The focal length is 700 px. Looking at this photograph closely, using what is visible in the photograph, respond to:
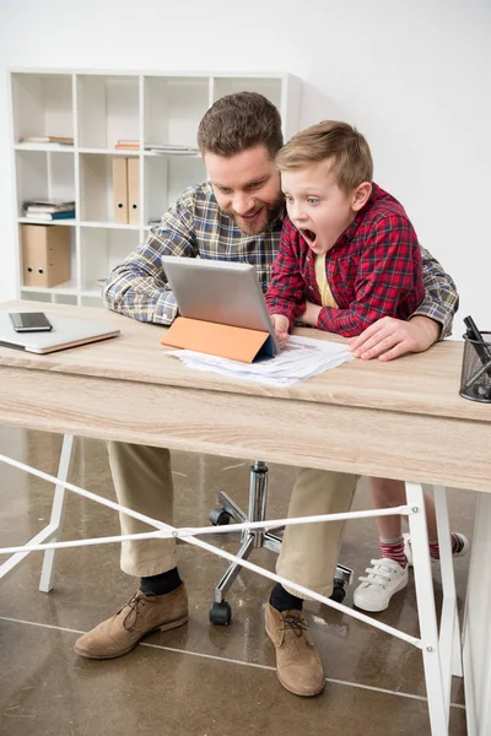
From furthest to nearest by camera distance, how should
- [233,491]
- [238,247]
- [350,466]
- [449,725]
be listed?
[233,491], [238,247], [449,725], [350,466]

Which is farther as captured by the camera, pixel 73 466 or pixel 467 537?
pixel 73 466

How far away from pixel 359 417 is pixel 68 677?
98cm

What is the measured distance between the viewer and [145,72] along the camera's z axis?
3.42 m

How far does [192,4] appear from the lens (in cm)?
361

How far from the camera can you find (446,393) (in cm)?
116

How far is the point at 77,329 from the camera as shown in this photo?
1.41 m

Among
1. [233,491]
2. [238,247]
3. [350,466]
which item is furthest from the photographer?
[233,491]

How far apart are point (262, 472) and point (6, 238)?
2.87 m

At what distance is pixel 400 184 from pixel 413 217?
18cm

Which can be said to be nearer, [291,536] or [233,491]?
[291,536]

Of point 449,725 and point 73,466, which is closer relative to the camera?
point 449,725

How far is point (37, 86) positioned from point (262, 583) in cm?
306

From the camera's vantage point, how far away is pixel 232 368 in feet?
4.02

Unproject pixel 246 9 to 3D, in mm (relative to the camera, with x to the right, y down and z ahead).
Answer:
(3, -1813, 3557)

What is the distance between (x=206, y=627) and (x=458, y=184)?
2607mm

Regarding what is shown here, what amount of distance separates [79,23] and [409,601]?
336cm

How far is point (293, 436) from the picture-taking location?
117 cm

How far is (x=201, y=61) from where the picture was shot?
3.67 metres

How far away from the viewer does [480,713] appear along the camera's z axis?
1.29 metres

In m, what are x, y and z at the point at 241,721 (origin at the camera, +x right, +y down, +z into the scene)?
(-0.01, 0.75, 1.50)

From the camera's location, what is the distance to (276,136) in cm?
172

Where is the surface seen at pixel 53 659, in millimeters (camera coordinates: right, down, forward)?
(-455, 690, 1668)
